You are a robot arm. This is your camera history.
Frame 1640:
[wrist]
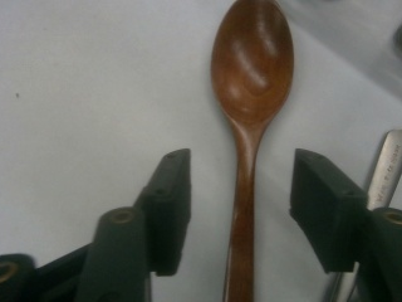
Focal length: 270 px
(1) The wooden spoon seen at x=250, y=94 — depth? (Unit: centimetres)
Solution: 13.2 centimeters
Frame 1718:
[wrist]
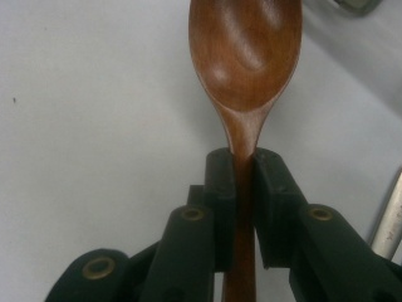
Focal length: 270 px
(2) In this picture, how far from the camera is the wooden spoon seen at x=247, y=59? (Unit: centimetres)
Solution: 8.2 centimeters
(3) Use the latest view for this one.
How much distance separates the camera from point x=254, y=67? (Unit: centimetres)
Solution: 8.2 centimeters
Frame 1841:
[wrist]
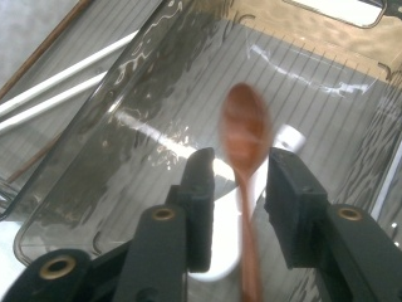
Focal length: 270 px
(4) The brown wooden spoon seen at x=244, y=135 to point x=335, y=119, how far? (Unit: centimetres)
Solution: 7.9 centimeters
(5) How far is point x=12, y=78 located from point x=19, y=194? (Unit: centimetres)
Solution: 16.7 centimeters
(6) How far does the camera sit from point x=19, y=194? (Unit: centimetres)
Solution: 16.0 centimeters
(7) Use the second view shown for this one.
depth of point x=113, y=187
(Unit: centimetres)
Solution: 14.2 centimeters
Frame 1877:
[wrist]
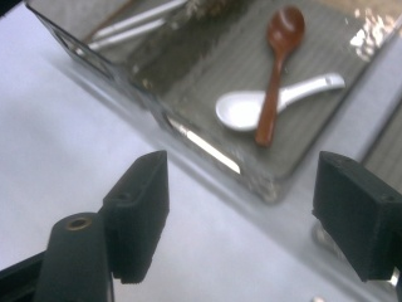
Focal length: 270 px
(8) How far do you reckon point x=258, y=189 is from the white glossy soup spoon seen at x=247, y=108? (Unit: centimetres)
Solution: 8.3 centimeters
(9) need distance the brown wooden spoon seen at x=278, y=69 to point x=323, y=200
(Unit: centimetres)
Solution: 21.0 centimeters
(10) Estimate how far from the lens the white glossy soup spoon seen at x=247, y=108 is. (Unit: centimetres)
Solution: 26.2 centimeters
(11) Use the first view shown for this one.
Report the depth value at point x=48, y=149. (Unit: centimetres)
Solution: 15.6 centimeters
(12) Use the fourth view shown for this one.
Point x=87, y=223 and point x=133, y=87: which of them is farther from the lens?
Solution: Point x=133, y=87
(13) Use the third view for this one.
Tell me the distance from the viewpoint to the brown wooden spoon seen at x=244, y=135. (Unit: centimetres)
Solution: 21.8 centimeters
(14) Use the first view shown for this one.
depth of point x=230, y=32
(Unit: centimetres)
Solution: 12.2 centimeters
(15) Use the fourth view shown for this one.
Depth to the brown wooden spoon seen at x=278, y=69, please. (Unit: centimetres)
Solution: 27.3 centimeters
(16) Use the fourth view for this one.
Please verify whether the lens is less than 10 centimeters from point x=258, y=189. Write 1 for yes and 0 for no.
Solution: 0
